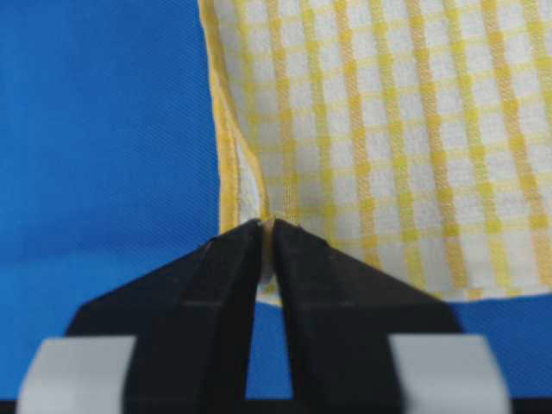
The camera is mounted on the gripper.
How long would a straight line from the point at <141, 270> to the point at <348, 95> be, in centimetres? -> About 10.2 cm.
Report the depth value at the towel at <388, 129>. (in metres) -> About 0.189 m.
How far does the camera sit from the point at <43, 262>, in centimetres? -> About 23.1 cm.
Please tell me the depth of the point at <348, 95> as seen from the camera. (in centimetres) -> About 19.5 cm.
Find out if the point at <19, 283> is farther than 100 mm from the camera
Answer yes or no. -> Yes.
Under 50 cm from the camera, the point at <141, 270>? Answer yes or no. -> Yes.
